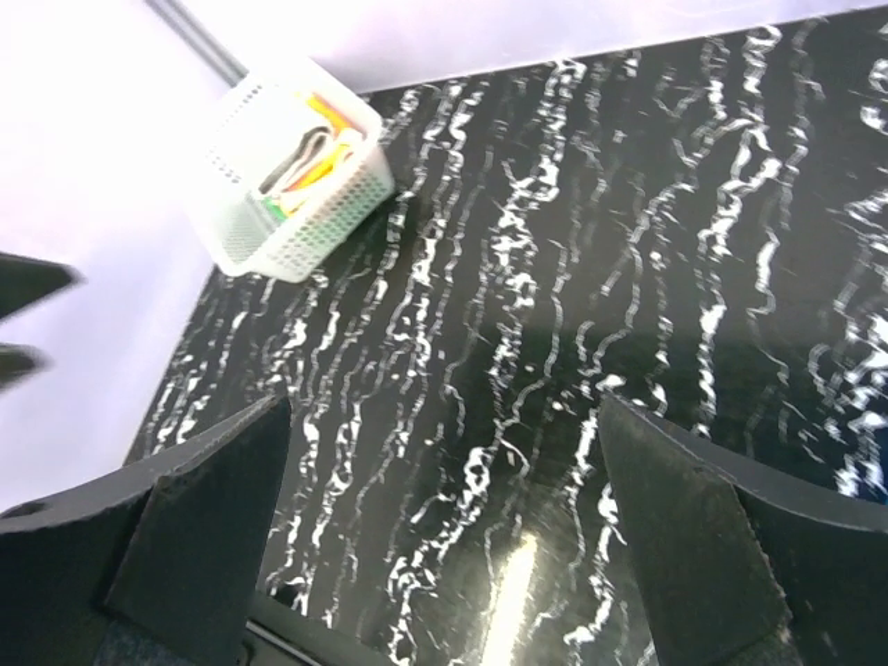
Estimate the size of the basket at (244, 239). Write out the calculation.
Actual span ~ 26.6 cm
Edge pixels: (205, 245), (357, 97)
Span in pixels = sqrt((357 - 205)**2 + (245 - 97)**2) = 212 px
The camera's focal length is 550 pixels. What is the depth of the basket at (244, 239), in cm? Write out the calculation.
Distance = focal length * actual span / span in pixels = 550 * 26.6 / 212 = 69.0 cm
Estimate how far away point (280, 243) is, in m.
0.646
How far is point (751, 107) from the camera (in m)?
0.537
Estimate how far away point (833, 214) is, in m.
0.460
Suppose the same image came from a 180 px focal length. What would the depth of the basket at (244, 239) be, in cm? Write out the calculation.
Distance = focal length * actual span / span in pixels = 180 * 26.6 / 212 = 22.6 cm
